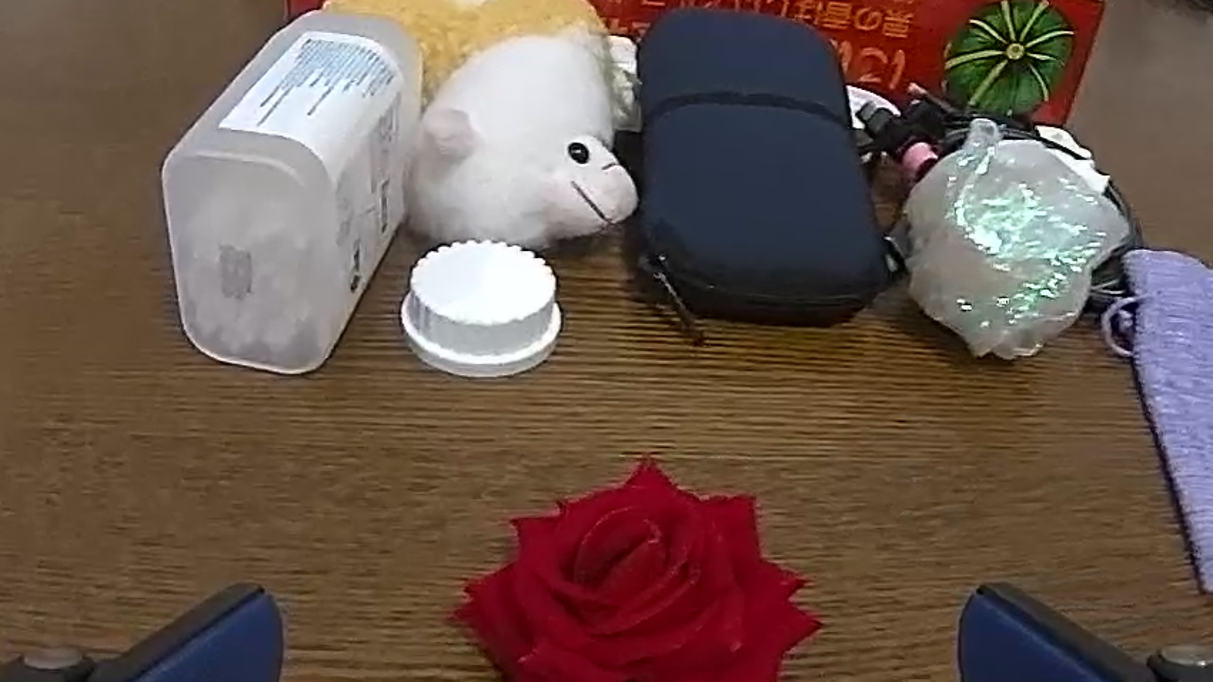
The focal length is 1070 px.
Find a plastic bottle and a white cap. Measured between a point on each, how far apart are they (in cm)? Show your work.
Plastic bottle: at (290, 206), depth ≈ 22.7 cm
White cap: at (483, 308), depth ≈ 26.4 cm
Gap in the image plane ≈ 4.5 cm
Depth gap = 26.4 - 22.7 = 3.7 cm
Straight-line distance = sqrt(gap in the image plane^2 + depth gap^2) = sqrt(4.5^2 + 3.7^2) = 5.8 cm
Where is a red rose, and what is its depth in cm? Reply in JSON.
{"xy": [640, 612], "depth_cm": 17.3}
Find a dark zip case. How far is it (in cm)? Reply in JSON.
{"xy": [754, 163], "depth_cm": 30.9}
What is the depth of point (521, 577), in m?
0.183
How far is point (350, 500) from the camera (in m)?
0.228
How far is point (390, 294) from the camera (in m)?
0.286
